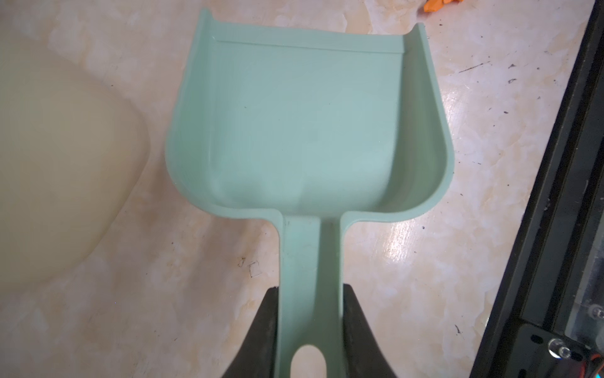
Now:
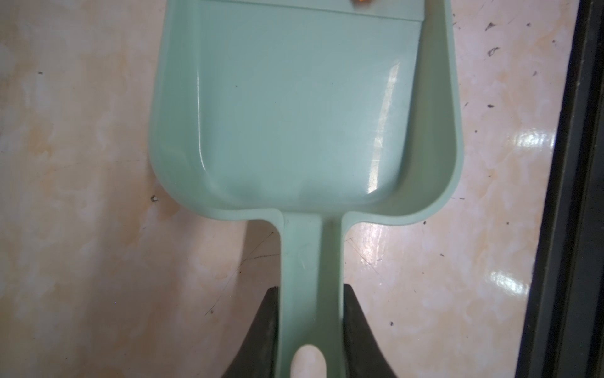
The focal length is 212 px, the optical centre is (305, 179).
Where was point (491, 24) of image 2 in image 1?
[512, 64]
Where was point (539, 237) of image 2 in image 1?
[529, 198]
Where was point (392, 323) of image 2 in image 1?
[424, 227]
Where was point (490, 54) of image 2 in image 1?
[509, 82]
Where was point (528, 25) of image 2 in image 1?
[538, 68]
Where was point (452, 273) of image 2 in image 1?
[467, 207]
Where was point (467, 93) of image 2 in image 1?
[491, 102]
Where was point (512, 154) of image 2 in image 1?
[517, 143]
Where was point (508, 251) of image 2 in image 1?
[506, 202]
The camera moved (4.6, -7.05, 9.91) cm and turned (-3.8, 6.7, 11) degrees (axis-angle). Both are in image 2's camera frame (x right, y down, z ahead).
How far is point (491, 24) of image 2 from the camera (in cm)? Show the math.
In image 1: (512, 64)
Lens distortion: small, but non-square pixels can throw off triangulation
Estimated depth ~ 12.9 cm
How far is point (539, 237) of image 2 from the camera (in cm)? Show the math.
In image 1: (529, 198)
Lens distortion: small
Corrected for the turn = (529, 198) rotated by (3.8, -6.7, -11) degrees = (481, 146)
Shift in y = 146 - 237 = -91 px
Pixels from centre = 146 - 179 = -33 px
Depth = (focal length * move down - pixels from centre * move ahead) / shift = (212 * (-7.05) - (-33) * 9.91) / (-91) = (-1494.6 - (-327.03)) / (-91) = -1167.57 / (-91) = 12.8 cm
